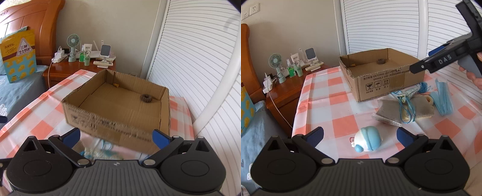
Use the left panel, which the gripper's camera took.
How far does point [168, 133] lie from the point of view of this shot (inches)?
That's 8.6 inches.

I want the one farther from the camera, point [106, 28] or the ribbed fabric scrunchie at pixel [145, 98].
The farther one is point [106, 28].

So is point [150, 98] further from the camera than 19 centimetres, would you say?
yes

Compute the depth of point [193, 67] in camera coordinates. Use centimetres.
I'd say 43.3 centimetres.

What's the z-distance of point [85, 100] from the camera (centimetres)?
Roughly 34.8 centimetres from the viewpoint.

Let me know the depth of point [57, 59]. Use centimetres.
The depth is 70.1 centimetres.

